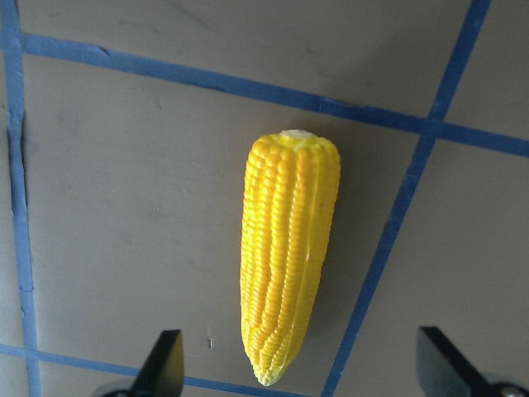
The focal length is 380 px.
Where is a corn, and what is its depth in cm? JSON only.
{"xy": [293, 165], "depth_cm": 18.8}
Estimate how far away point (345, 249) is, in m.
0.255
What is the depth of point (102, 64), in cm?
21.0
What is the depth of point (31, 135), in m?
0.228
